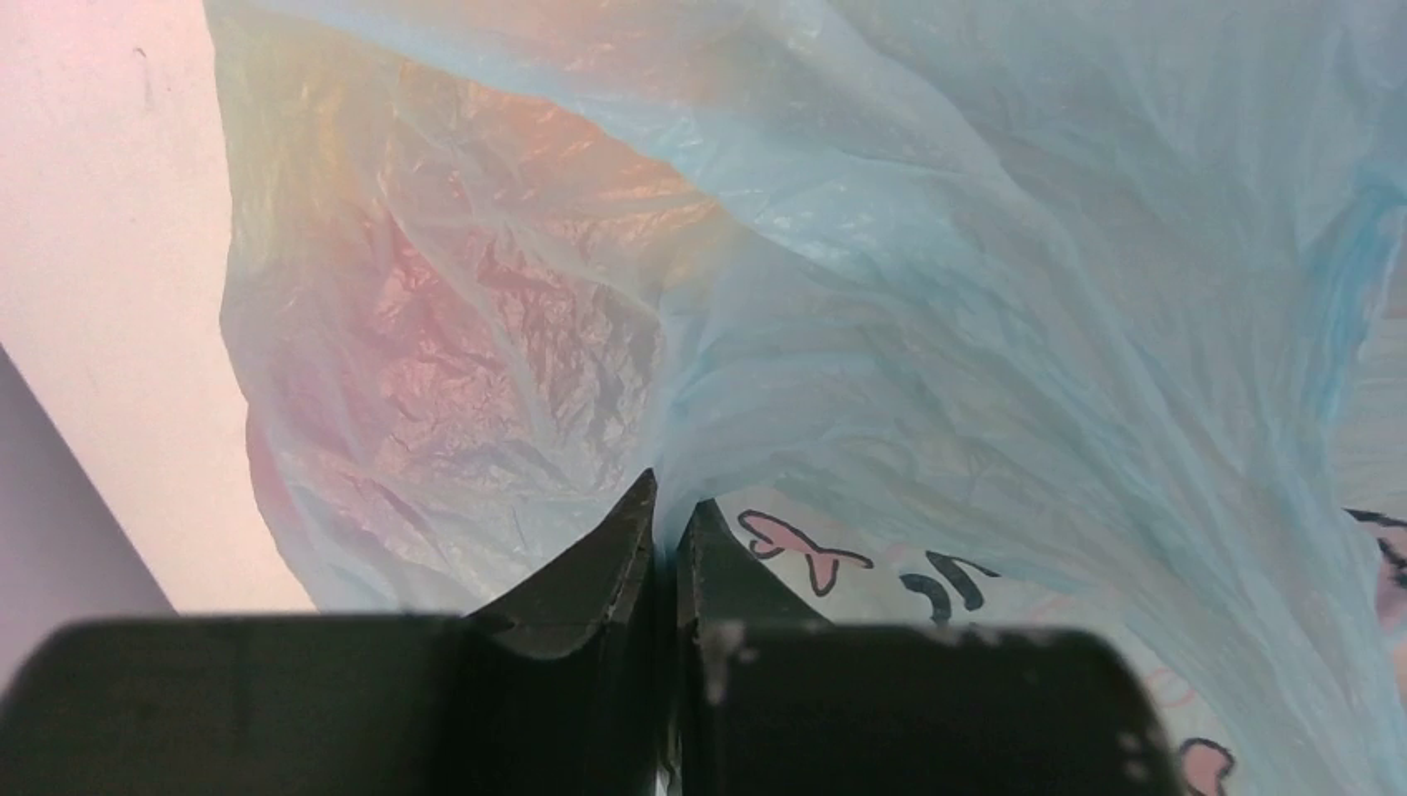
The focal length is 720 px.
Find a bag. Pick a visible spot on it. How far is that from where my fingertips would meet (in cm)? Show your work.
Where the fingertips would meet: pixel (674, 488), depth ≈ 14.9 cm
Bag: pixel (911, 264), depth ≈ 21.0 cm
Forward = object depth − fingertip depth = 21.0 − 14.9 = 6.1 cm
Right of the fingertips ≈ 6.7 cm
Down from the fingertips ≈ -5.9 cm
Total distance = √(forward² + right² + down²) = √(6.1² + 6.7² + (-5.9)²) = 10.8 cm
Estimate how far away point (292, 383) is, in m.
0.296
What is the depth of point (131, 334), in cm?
34.1
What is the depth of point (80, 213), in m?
0.318
